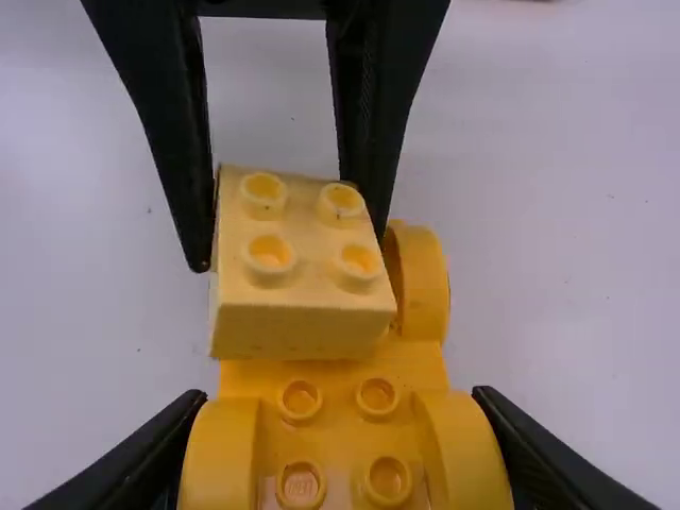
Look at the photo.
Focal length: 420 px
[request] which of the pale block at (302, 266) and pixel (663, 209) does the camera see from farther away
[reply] Pixel (663, 209)
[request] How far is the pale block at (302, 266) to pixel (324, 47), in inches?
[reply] About 7.9 in
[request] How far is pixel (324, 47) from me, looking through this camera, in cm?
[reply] About 23.6 cm
